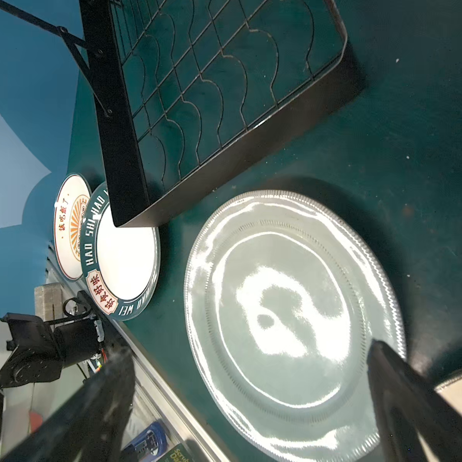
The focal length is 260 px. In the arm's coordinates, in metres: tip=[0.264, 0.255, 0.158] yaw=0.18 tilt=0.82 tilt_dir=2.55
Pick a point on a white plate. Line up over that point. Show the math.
White plate: at (292, 302)
Going straight down, the gripper lands at: (349, 288)
Gap right in the picture ~ -0.053 m
Gap up in the picture ~ -0.019 m
Picture right, in the arm's axes = (cos(yaw), sin(yaw)) = (cos(0.18), sin(0.18)) = (0.984, 0.179)
Picture up, in the arm's axes = (-sin(yaw), cos(yaw)) = (-0.179, 0.984)
Move = gap right * picture right + gap up * picture up = -0.053 * (0.984, 0.179) + (-0.019) * (-0.179, 0.984) = (-0.049, -0.028) m
Target = tip + move = (0.264, 0.255) + (-0.049, -0.028) = (0.215, 0.227) m
Distance to move = sqrt((-0.049)**2 + (-0.028)**2) = 0.056 m
Lined up before the move (within 0.02 m)? 0.056 >= 0.02, so no
